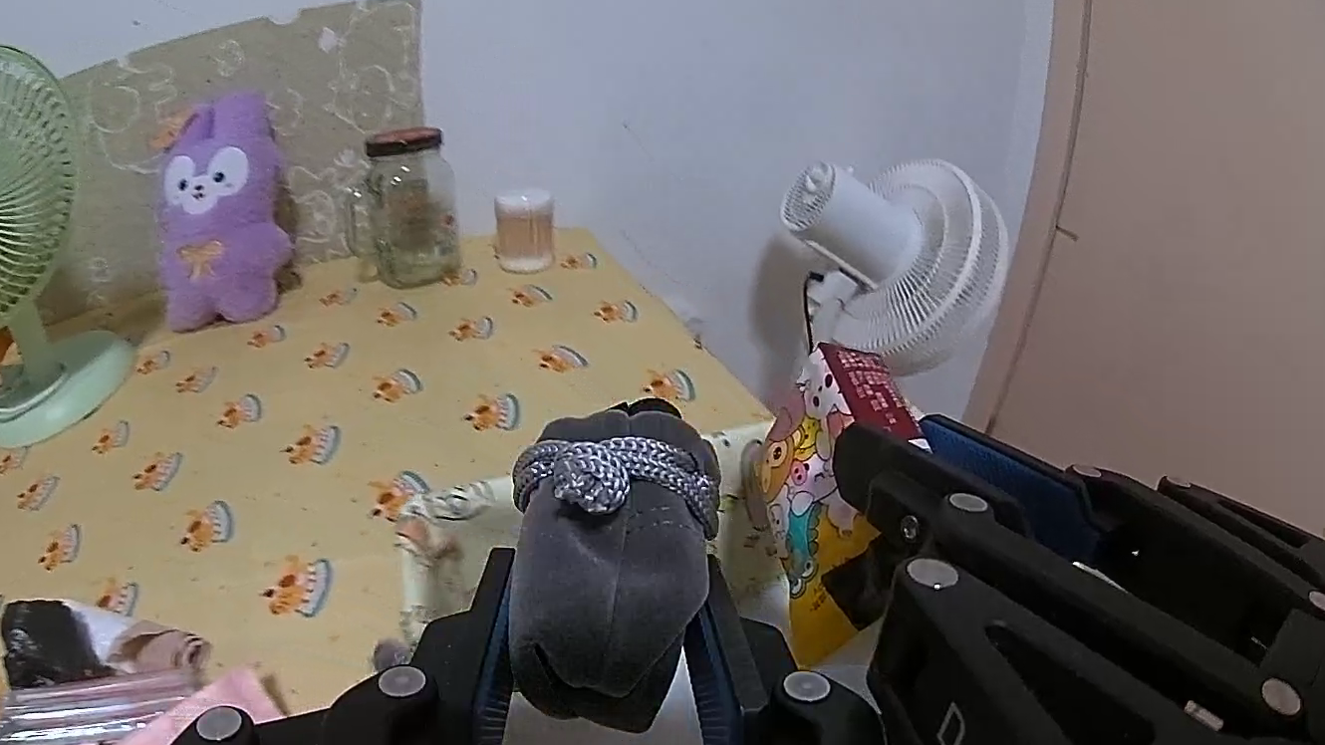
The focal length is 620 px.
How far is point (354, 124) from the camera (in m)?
0.55
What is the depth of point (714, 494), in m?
0.11
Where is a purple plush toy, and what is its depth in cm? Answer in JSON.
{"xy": [221, 258], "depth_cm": 46.3}
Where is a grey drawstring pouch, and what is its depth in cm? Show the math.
Pixel: (615, 492)
Edges: (515, 560), (708, 568)
Apparent size = √((708 − 515)² + (568 − 560)²) = 193 px
Real size ≈ 3.1 cm
Depth = focal length × real size ÷ apparent size = 620 × 3.1 ÷ 193 = 10.0 cm
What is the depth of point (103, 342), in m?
0.44
